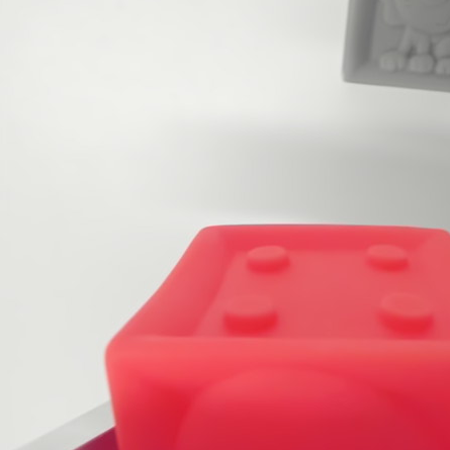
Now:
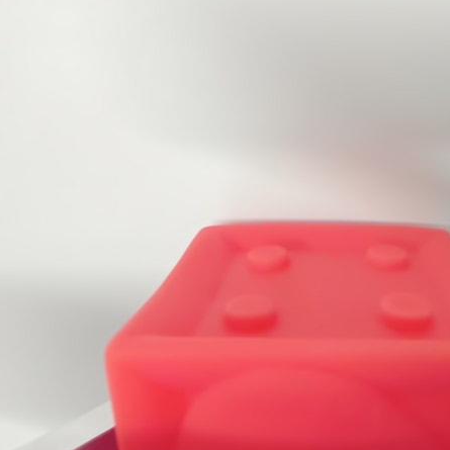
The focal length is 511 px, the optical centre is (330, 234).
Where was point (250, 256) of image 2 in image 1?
moved
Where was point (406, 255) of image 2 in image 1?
moved
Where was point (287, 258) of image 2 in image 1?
moved
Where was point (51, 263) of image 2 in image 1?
hidden
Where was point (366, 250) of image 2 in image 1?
moved
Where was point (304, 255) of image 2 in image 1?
moved
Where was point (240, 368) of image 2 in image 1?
moved
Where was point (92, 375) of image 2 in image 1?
out of view
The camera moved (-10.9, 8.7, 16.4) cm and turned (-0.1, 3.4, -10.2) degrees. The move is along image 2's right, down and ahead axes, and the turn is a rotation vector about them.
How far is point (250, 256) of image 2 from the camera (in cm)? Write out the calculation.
Match in image 1: it moved, so can't triangulate
Depth by eye ≈ 9.2 cm
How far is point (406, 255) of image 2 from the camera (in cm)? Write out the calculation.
Match in image 1: it moved, so can't triangulate
Depth by eye ≈ 9.4 cm
